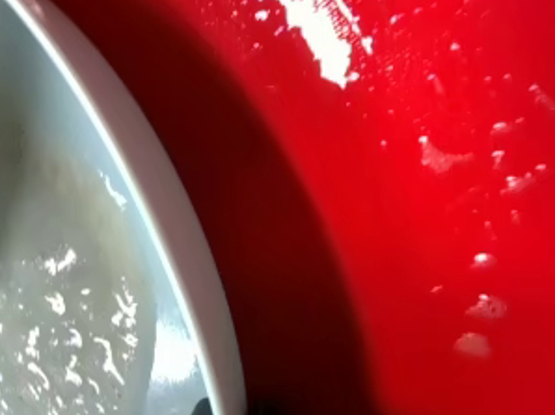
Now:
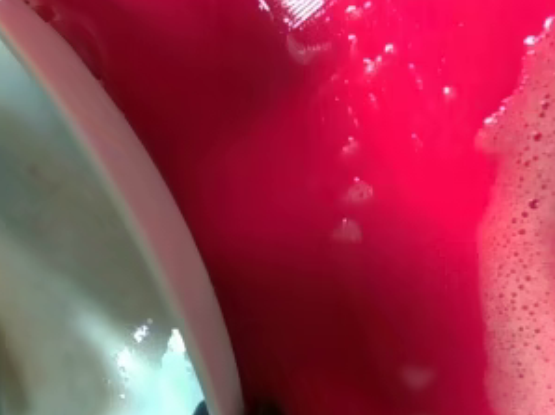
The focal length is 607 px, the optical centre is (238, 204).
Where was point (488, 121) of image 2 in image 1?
out of view
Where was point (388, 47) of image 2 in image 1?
[538, 165]
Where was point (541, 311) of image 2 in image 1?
out of view
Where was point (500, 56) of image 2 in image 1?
out of view
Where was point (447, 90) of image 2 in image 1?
out of view
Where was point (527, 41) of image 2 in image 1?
out of view
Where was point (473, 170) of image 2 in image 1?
out of view
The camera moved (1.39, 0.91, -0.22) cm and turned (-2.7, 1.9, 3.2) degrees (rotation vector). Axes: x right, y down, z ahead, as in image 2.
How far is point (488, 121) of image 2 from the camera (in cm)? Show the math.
Same point in image 1: out of view, so can't triangulate
Depth ~ 6.9 cm
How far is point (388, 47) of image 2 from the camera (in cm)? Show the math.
Same point in image 1: (538, 165)
Lens distortion: small
With the camera's turn undone = (538, 165) rotated by (2.7, -1.9, -3.2) degrees = (511, 121)
Shift in x = 511 - 388 = 123 px
Pixels from centre = 511 - 238 = 273 px
Depth = (focal length * move right - pixels from centre * move ahead) / shift = (607 * 1.39 - 273 * (-0.22)) / 123 = (843.73 - (-60.06)) / 123 = 903.79 / 123 = 7.3 cm
